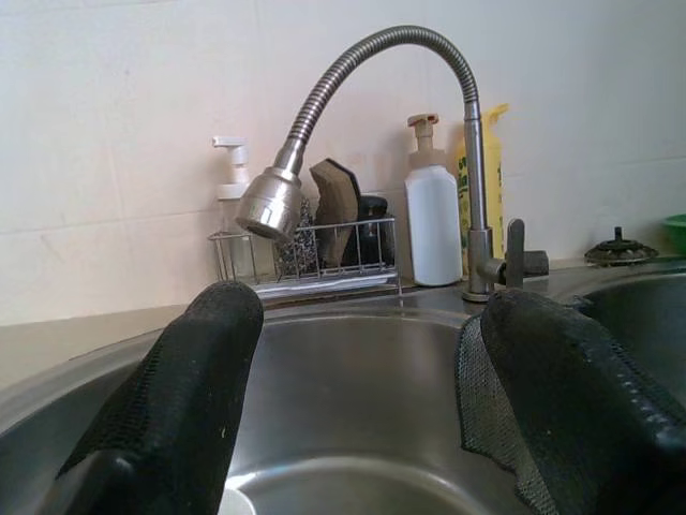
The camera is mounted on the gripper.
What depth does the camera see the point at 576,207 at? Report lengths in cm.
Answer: 57.3 cm
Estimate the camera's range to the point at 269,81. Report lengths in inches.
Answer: 20.7 in
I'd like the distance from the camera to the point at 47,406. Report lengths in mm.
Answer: 330 mm
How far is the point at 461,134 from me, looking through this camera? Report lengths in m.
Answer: 0.542 m
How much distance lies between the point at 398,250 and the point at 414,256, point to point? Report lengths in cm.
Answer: 2.1 cm
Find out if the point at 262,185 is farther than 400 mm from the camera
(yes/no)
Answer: no
